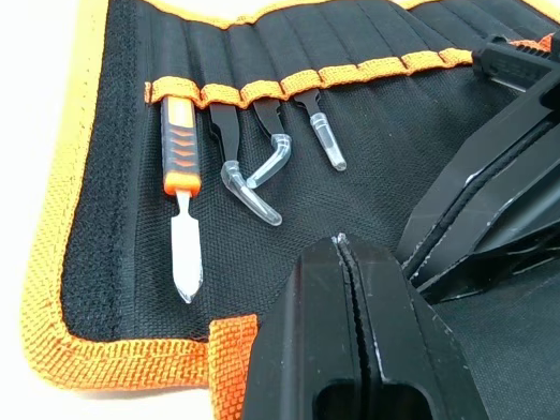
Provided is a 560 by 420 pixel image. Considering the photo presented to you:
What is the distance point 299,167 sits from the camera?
0.13 meters

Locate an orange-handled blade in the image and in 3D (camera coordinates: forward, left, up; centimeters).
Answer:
(179,166), at (11.9, 2.8, 1.2)

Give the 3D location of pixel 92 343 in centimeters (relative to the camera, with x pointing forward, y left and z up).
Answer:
(8.8, 3.8, -2.7)

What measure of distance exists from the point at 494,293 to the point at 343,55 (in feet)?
0.35

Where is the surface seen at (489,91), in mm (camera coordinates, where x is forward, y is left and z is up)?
(148, -76, 43)

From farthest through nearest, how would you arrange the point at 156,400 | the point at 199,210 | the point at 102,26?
the point at 102,26
the point at 199,210
the point at 156,400

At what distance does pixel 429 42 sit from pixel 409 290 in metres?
0.13

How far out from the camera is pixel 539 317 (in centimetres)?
9.3

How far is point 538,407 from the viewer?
0.271ft

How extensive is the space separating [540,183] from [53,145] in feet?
0.42

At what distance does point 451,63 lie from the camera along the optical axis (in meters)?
0.16

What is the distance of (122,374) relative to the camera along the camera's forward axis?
0.09m

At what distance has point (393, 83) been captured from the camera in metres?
0.15

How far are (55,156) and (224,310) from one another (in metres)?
0.07

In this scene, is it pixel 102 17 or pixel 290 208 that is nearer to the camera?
pixel 290 208

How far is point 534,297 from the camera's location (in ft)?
0.31

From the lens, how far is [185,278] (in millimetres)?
100

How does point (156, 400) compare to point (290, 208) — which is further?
point (290, 208)
